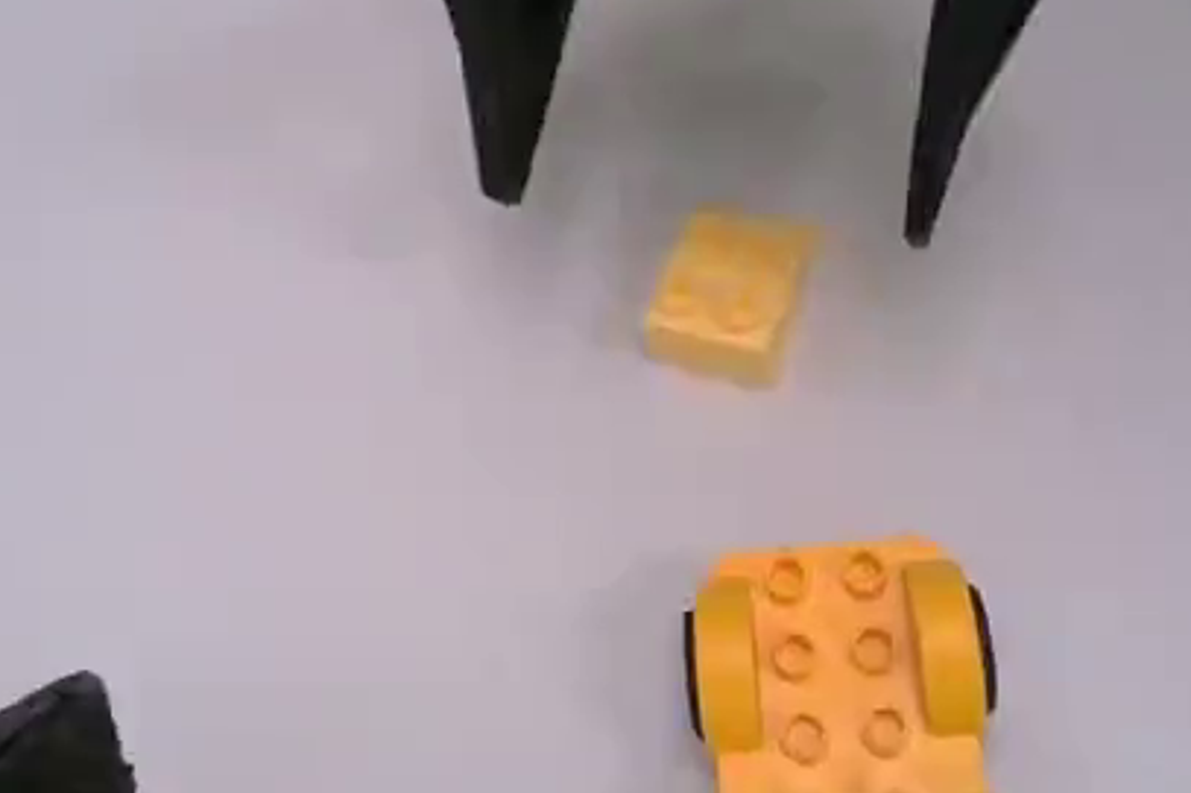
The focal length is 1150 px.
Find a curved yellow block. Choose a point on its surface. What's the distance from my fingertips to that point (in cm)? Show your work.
Where the fingertips would meet: at (680, 733), depth ≈ 9.5 cm
Curved yellow block: at (952, 665), depth ≈ 21.7 cm
Ahead = object depth − fingertip depth = 21.7 − 9.5 = 12.2 cm
Right of the fingertips ≈ 5.2 cm
Down from the fingertips ≈ 3.2 cm
Total distance = √(ahead² + right² + down²) = √(12.2² + 5.2² + 3.2²) = 13.6 cm
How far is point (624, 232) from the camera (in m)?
0.322
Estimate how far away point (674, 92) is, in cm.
34.7
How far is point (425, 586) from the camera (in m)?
0.273
